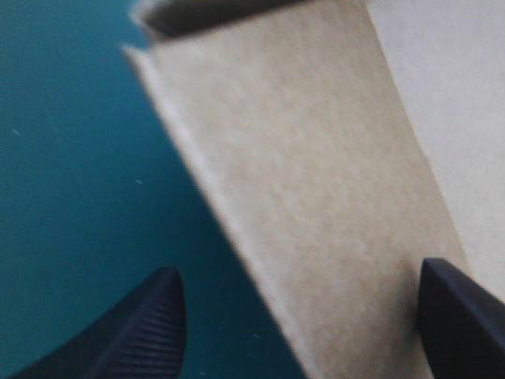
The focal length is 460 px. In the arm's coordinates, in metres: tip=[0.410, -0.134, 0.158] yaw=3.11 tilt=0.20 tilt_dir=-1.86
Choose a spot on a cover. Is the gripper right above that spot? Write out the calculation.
Cover: at (300, 151)
Where the gripper would land: (302, 296)
Gap right in the picture ≈ 0.000 m
Gap up in the picture ≈ 0.040 m
Picture right, in the arm's axes = (cos(yaw), sin(yaw)) = (cos(3.11), sin(3.11)) = (-1.000, 0.032)
Picture up, in the arm's axes = (-sin(yaw), cos(yaw)) = (-0.032, -1.000)
Move = gap right × picture right + gap up × picture up = 0.000 × (-1.000, 0.032) + 0.040 × (-0.032, -1.000) = (-0.001, -0.040) m
Target = tip + move = (0.410, -0.134) + (-0.001, -0.040) = (0.409, -0.174) m
Length of the move = √((-0.001)² + (-0.040)²) = 0.040 m
Lined up (within 0.02 m)? 0.040 ≥ 0.02, so no
